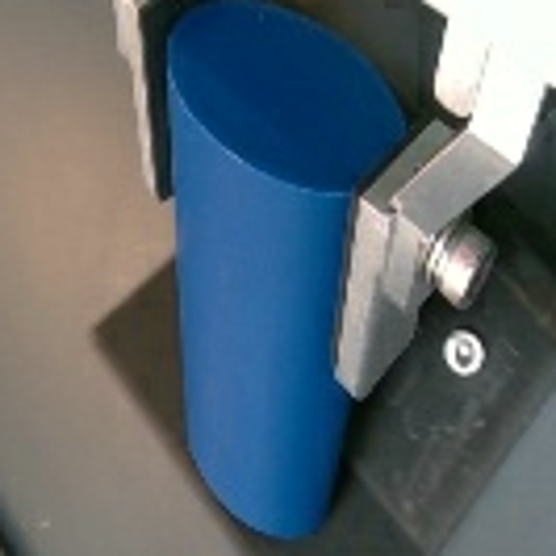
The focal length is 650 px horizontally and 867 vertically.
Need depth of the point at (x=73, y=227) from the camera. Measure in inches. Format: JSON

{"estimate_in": 10.9}

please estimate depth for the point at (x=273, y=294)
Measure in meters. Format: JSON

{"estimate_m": 0.132}

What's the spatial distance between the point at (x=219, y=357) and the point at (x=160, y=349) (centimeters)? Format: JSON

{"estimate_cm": 7.8}

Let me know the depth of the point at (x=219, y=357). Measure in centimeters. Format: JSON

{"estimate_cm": 14.9}

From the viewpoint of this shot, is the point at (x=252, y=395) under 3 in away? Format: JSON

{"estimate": false}

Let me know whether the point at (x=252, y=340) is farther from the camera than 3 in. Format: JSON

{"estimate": true}

